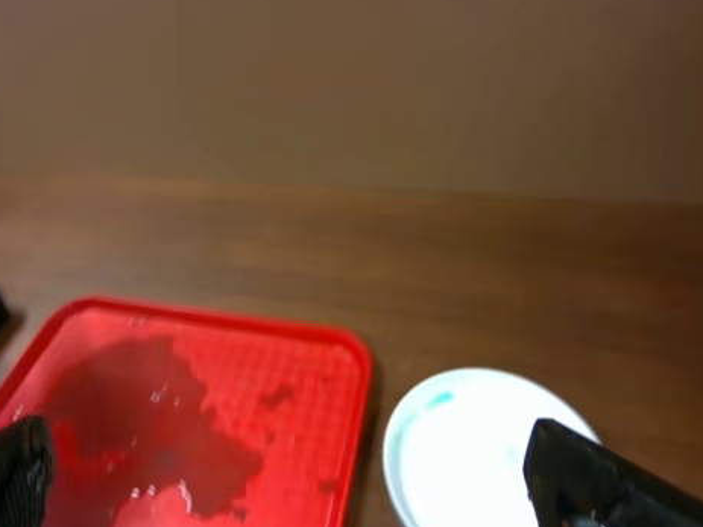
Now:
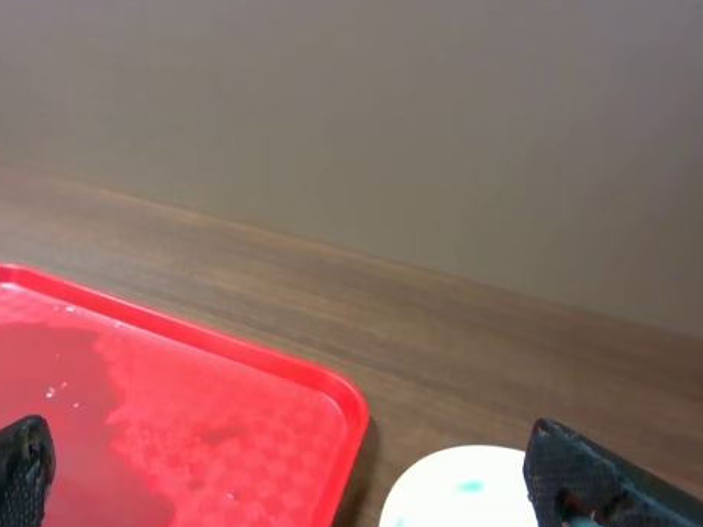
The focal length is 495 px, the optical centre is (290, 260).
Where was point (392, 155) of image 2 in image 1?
[355, 106]
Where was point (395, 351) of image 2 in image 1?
[387, 290]
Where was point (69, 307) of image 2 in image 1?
[139, 320]
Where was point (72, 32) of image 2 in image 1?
[35, 53]
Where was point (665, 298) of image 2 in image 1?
[610, 176]
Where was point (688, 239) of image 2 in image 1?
[623, 128]
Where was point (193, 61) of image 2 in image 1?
[155, 58]
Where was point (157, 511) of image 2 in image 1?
[252, 463]
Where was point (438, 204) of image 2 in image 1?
[404, 138]
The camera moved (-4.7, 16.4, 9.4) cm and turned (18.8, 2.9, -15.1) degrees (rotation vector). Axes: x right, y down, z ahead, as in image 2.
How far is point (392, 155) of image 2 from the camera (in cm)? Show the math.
In image 1: (355, 106)
Lens distortion: small
Corrected for the turn = (355, 106) rotated by (-18.8, -2.9, 15.1) degrees = (343, 290)
Parallax in y = 290 - 155 = 135 px
Pixels from centre = 290 - 260 = 30 px
Depth = (focal length * move down - pixels from centre * move ahead) / parallax = (495 * 16.4 - 30 * 9.4) / 135 = (8118 - 282) / 135 = 7836 / 135 = 58.0 cm
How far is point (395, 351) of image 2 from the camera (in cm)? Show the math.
In image 1: (387, 290)
Lens distortion: small
Corrected for the turn = (387, 290) rotated by (-18.8, -2.9, 15.1) degrees = (334, 484)
Parallax in y = 484 - 351 = 133 px
Pixels from centre = 484 - 260 = 224 px
Depth = (focal length * move down - pixels from centre * move ahead) / parallax = (495 * 16.4 - 224 * 9.4) / 133 = (8118 - 2105.6) / 133 = 6012.4 / 133 = 45.2 cm
